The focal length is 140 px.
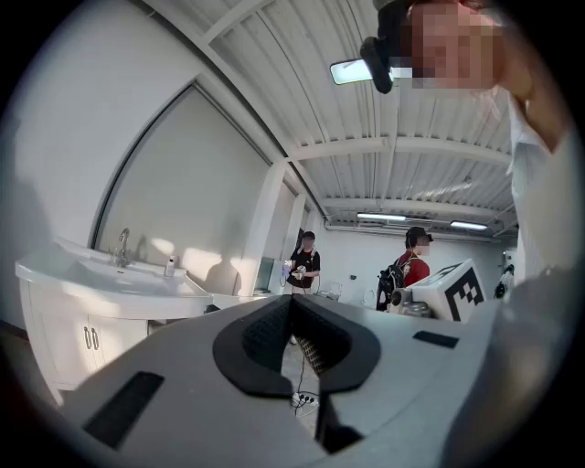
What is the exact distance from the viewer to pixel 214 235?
1.32 m

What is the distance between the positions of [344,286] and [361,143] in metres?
3.45

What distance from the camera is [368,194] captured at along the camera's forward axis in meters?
2.64

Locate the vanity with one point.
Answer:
(92, 293)

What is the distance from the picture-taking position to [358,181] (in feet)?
7.69

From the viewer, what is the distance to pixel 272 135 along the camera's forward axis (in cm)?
167.3

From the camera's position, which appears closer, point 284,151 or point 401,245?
point 284,151

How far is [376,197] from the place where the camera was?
267.4 centimetres

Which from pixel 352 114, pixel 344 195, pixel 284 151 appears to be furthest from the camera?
pixel 344 195

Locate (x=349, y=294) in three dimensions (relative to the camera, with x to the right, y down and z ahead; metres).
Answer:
(1.629, 1.753, 3.443)

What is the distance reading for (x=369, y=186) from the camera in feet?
7.78

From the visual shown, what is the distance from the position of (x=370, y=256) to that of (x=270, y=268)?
287.0 centimetres

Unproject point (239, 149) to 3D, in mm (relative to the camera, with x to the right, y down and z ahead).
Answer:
(-611, -992, 1460)

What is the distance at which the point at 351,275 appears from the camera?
141.02 inches

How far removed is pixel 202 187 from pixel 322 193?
254.4cm

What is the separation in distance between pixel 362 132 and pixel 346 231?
299.8 centimetres

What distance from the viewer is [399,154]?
1.50 meters

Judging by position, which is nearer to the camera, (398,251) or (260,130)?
(260,130)
